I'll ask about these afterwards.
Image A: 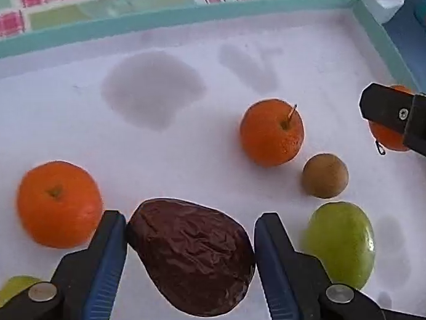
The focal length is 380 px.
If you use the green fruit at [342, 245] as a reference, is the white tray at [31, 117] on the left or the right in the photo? left
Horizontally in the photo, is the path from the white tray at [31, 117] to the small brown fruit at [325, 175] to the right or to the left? right
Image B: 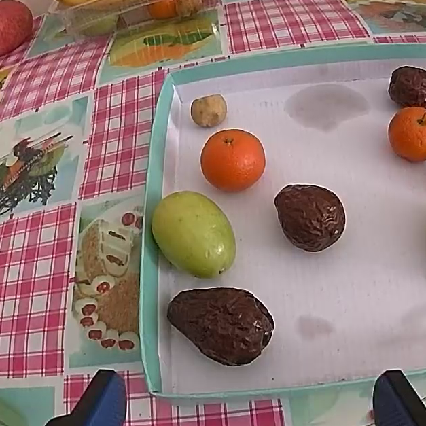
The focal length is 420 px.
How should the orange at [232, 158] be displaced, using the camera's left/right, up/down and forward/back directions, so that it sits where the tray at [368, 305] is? right: 0.073 m, then down: 0.084 m, then back: 0.019 m
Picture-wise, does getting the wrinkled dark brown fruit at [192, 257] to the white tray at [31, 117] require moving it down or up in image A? up
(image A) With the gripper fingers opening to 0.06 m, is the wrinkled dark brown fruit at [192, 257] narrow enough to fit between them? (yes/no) yes
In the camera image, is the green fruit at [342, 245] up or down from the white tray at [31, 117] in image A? down
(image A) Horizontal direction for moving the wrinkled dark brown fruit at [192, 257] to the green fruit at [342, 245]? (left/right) right
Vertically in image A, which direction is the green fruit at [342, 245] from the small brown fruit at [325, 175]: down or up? down
